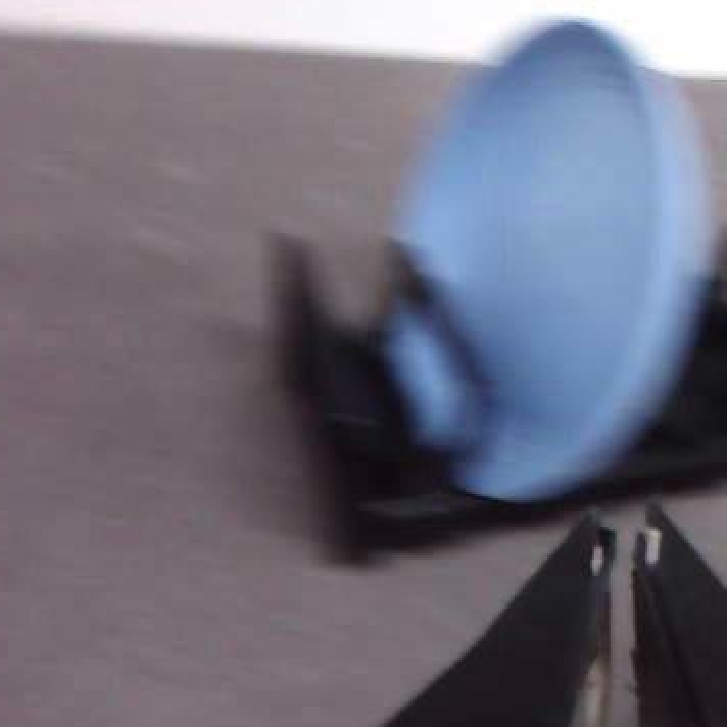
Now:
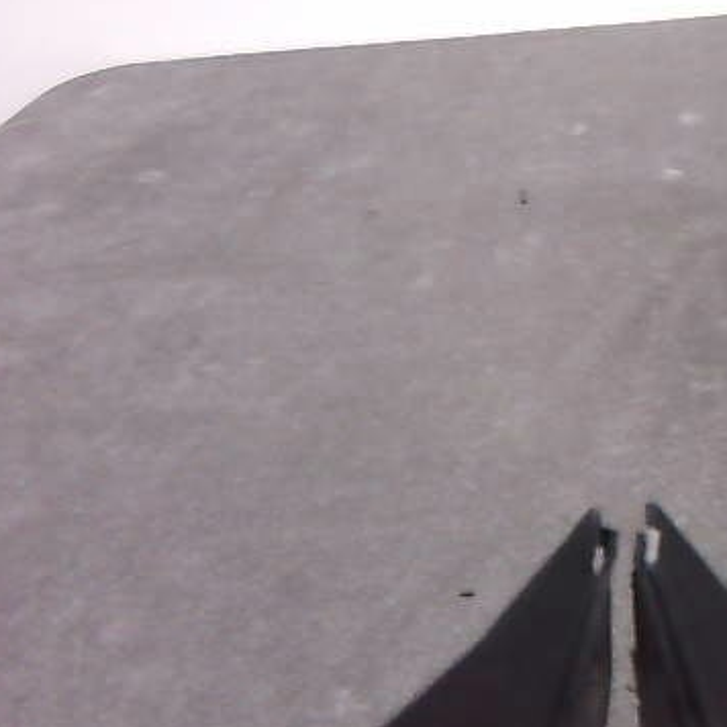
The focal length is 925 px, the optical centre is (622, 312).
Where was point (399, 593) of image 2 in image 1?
out of view
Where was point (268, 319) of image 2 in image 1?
out of view
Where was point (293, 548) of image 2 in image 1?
out of view
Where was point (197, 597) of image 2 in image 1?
out of view
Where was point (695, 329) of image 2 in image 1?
[153, 424]
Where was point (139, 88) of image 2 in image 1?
out of view
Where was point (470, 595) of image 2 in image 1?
out of view
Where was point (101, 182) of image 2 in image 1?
out of view
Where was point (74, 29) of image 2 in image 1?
out of view
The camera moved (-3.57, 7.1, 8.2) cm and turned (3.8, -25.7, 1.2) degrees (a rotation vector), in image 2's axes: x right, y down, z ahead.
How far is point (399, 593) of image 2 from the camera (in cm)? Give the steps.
In image 1: out of view, so can't triangulate
Estimated depth ≈ 26.0 cm
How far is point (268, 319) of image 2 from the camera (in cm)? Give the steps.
In image 1: out of view, so can't triangulate
Estimated depth ≈ 38.4 cm
